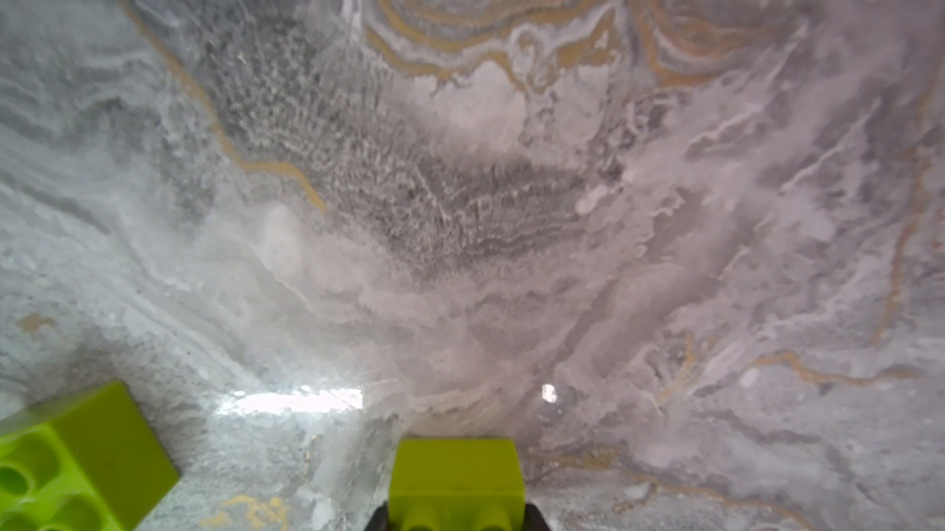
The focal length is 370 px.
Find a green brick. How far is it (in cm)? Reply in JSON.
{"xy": [456, 484], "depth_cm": 8.8}
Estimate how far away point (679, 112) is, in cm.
7.9
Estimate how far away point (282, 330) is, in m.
0.093
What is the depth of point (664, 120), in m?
0.079
